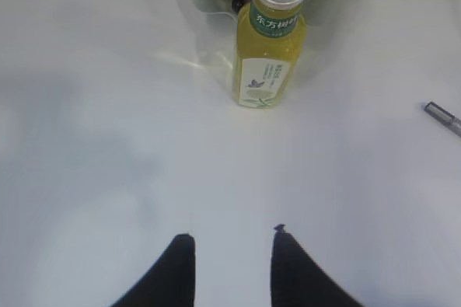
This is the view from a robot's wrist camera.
Check: the bottle near x=270, y=23 lies to the left of the end effector? Reply YES or NO.
=> NO
What forward advance puts the fingertips level with the bottle near x=270, y=23 (centimeters)?
=> The approach-axis offset between the TCP and the bottle near x=270, y=23 is 22.3 cm.
how much up/down does the arm need to go, in the gripper's own frame, to face the bottle near x=270, y=23 straight on
[centimeters]
=> The gripper-frame vertical offset from the gripper line to the bottle near x=270, y=23 comes out to 6.5 cm up.
